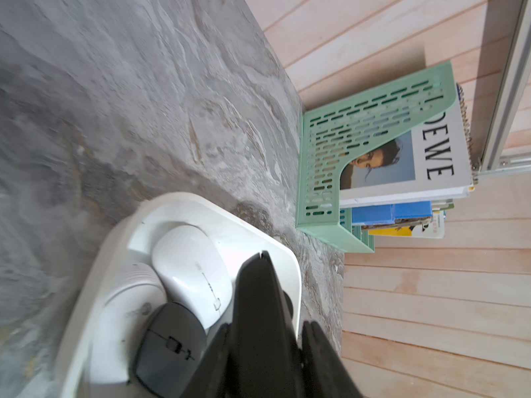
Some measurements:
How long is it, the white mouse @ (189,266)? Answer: 109 mm
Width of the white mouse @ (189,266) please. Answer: 61 mm
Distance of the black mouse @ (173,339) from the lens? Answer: 176 mm
